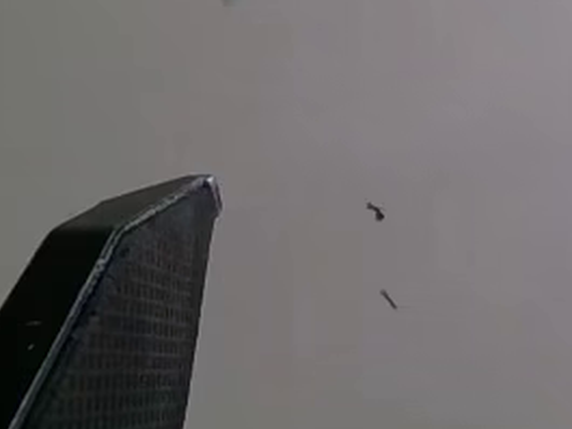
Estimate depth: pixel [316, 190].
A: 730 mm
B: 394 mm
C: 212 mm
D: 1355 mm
C
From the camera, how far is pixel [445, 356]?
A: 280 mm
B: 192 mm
B
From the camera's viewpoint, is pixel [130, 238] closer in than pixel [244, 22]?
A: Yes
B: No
A
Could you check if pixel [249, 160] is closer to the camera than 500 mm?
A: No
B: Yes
B
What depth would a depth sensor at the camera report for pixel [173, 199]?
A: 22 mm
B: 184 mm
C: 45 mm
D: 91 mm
D
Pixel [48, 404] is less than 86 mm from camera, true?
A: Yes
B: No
A
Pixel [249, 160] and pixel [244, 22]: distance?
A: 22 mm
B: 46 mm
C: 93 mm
B
